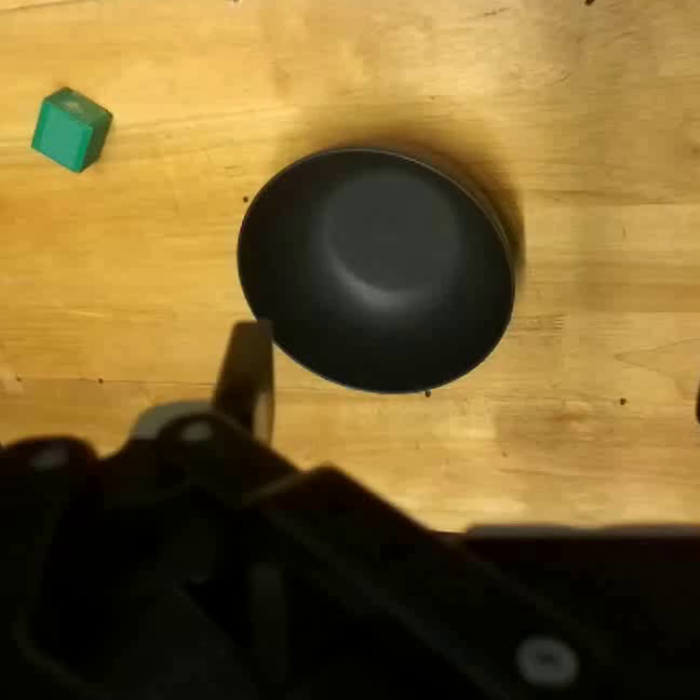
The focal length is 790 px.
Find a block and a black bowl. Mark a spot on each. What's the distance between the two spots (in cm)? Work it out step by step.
Block: at (73, 120), depth ≈ 51.7 cm
Black bowl: at (376, 255), depth ≈ 53.5 cm
Gap in the image plane ≈ 21.6 cm
Depth gap = 53.5 - 51.7 = 1.8 cm
Straight-line distance = sqrt(gap in the image plane^2 + depth gap^2) = sqrt(21.6^2 + 1.8^2) = 21.7 cm
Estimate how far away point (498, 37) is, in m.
0.448
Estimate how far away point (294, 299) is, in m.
0.533
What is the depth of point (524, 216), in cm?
49.8
